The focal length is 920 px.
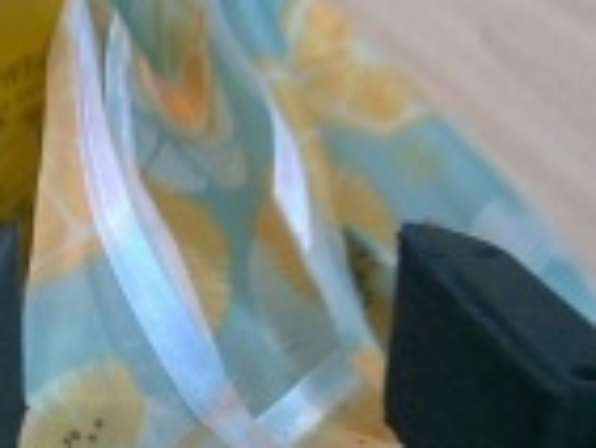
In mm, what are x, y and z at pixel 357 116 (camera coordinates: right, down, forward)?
(14, -27, 239)

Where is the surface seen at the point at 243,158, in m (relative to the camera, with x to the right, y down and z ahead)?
(-0.014, -0.016, 0.225)

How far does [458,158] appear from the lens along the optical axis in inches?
9.40

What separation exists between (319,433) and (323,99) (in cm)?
8.8

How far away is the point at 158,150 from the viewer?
0.227m

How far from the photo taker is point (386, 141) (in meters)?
0.237

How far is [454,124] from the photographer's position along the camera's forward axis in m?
0.258

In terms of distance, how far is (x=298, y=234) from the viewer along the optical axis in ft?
0.700

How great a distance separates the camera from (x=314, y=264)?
8.32 inches

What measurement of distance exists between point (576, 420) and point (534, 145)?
0.192 m

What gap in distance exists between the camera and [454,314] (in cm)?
9.0

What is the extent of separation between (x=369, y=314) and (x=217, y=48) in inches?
3.07

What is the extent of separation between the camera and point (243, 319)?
209 mm

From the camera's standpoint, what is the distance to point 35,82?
0.509ft

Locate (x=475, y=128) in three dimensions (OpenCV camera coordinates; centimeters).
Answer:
(4.6, -2.5, 25.9)

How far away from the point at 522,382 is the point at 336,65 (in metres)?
0.177
